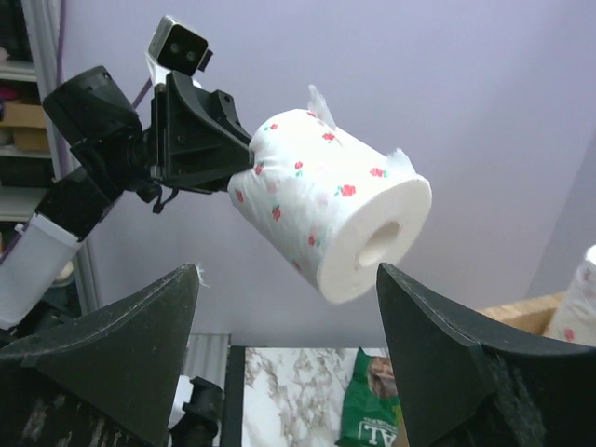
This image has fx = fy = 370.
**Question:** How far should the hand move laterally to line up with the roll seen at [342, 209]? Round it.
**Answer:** 3 cm to the right

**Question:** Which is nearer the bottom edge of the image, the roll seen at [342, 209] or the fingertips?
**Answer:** the fingertips

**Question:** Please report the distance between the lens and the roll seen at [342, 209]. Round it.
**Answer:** ~22 cm

